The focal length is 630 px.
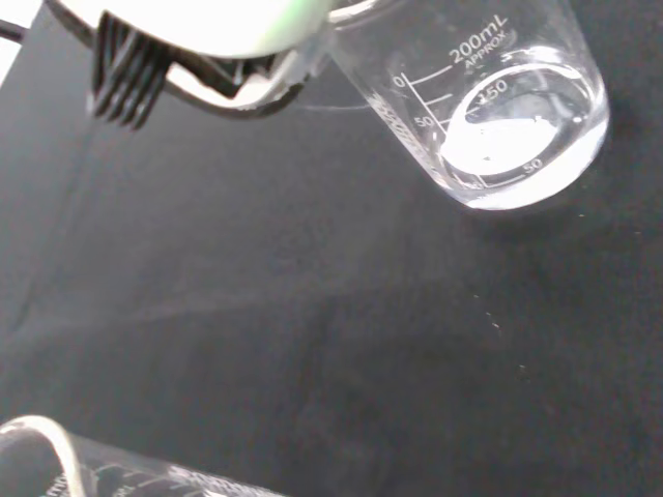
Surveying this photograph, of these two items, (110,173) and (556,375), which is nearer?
(556,375)

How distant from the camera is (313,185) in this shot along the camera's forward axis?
0.29 meters

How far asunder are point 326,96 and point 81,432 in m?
0.20

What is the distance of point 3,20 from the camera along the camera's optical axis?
2.214ft

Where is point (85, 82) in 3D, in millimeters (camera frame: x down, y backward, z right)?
(-133, -506, -197)

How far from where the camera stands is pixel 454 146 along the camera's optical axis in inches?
7.75

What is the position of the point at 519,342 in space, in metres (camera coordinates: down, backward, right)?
(0.029, -0.197, 0.057)

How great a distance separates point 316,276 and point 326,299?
1.3 centimetres

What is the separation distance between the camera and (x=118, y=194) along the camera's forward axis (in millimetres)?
391

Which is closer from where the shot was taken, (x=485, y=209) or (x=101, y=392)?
(x=485, y=209)

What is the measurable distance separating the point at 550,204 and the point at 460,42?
73 millimetres

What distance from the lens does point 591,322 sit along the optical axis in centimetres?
18.7

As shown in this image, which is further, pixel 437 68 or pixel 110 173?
pixel 110 173

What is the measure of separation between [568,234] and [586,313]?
2.8cm

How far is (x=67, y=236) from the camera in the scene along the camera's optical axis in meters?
0.40

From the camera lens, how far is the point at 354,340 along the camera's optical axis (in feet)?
0.77

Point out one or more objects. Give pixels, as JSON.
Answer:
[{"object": "beaker", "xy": [487, 92]}]

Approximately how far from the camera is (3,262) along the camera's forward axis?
44.3 centimetres
